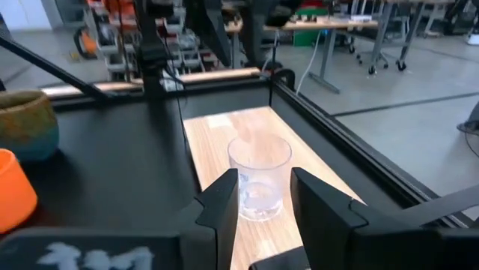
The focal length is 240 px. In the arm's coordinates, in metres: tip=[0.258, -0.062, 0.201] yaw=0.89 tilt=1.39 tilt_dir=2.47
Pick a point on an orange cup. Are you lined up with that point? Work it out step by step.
Orange cup: pixel (19, 199)
Where the gripper would land, going straight down: below the picture
Error right in the picture ≈ -0.315 m
Error up in the picture ≈ 0.146 m
Picture right, in the arm's axes = (cos(yaw), sin(yaw)) = (cos(0.89), sin(0.89)) = (0.629, 0.777)
Picture up, in the arm's axes = (-sin(yaw), cos(yaw)) = (-0.777, 0.629)
Move = error right × picture right + error up × picture up = -0.315 × (0.629, 0.777) + 0.146 × (-0.777, 0.629) = (-0.312, -0.153) m
Goal = tip + move = (0.258, -0.062) + (-0.312, -0.153) = (-0.054, -0.215) m
Distance to move = √((-0.312)² + (-0.153)²) = 0.347 m
Lined up (within 0.02 m)? 0.347 ≥ 0.02, so no
